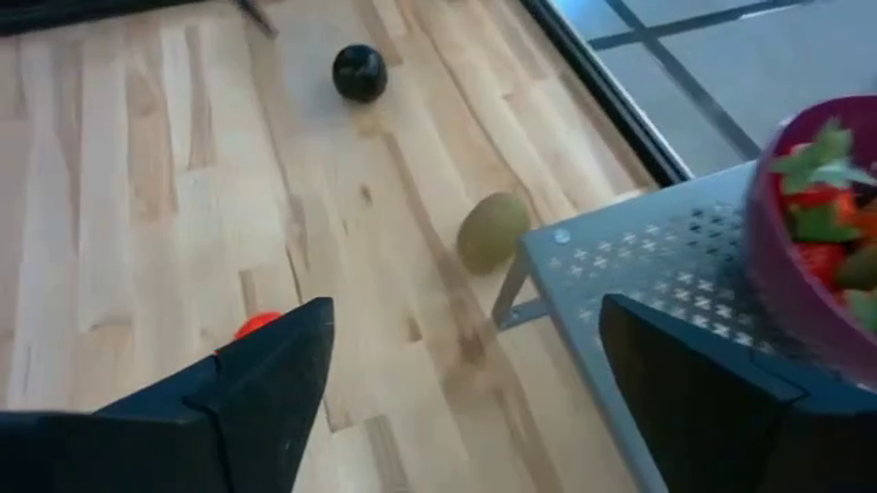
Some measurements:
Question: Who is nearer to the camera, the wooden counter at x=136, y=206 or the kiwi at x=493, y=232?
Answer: The kiwi

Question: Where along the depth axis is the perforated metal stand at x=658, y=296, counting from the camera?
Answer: ~23.7 centimeters

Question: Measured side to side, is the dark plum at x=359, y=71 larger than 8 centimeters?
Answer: No

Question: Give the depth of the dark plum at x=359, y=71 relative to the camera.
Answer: ~45.5 centimeters

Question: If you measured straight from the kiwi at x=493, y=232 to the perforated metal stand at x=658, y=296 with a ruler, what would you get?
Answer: ~14.9 centimeters

